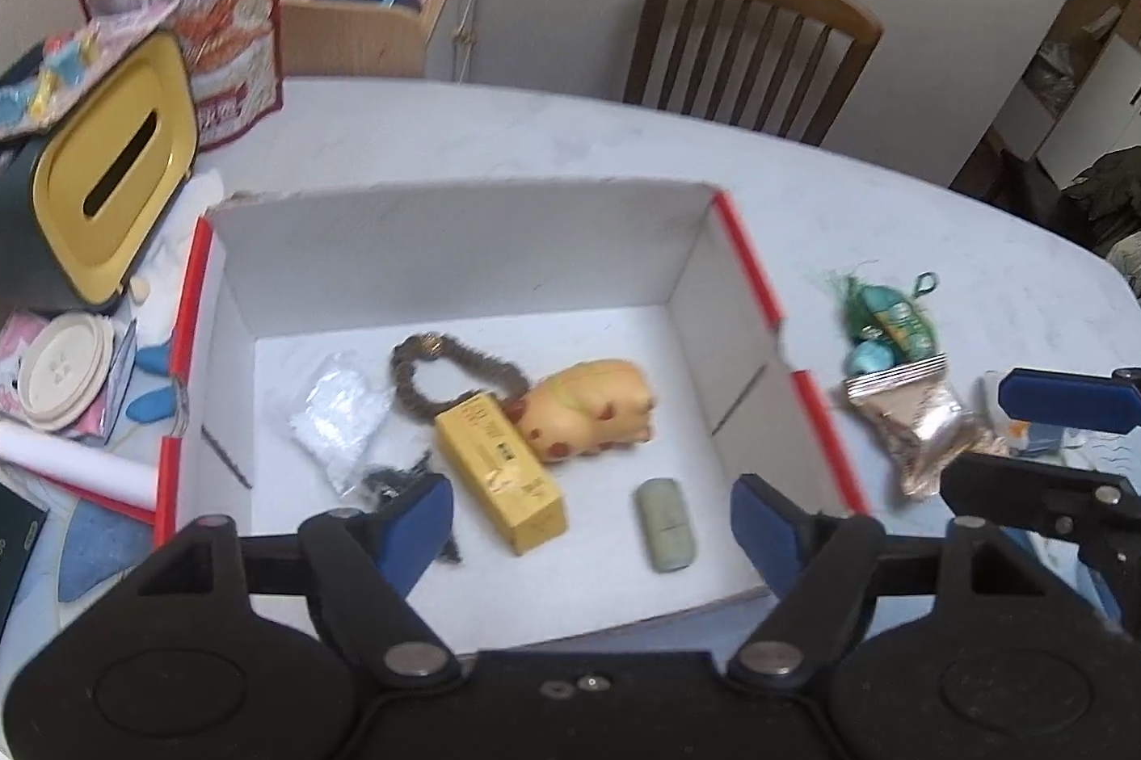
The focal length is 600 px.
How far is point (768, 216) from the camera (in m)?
0.486
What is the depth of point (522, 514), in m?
0.272
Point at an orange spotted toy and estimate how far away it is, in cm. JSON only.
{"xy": [589, 409], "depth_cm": 29.7}
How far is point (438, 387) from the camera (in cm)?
33.4
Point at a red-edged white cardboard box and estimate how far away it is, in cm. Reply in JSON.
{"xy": [738, 247], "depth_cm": 30.2}
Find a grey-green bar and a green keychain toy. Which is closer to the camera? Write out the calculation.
Grey-green bar: at (667, 526), depth: about 29.8 cm
Green keychain toy: at (888, 316), depth: about 39.4 cm
Depths: 29.8 < 39.4
Closer to the camera: grey-green bar
